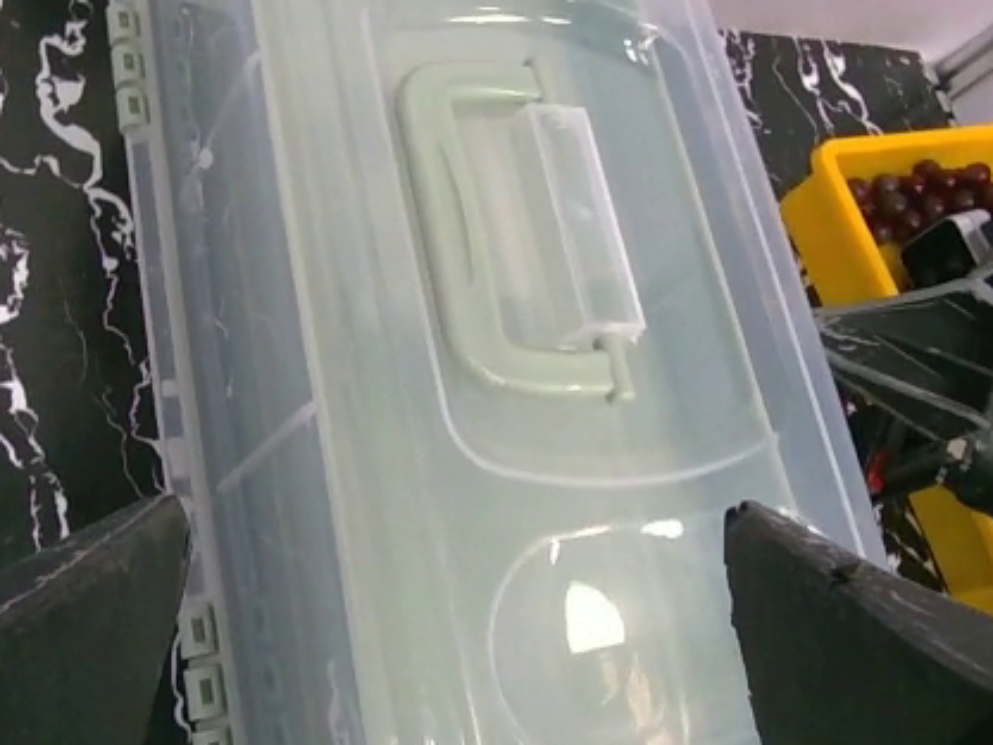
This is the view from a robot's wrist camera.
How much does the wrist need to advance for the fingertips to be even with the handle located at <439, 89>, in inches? Around 7.2 inches forward.
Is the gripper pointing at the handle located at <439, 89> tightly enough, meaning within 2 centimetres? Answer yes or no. no
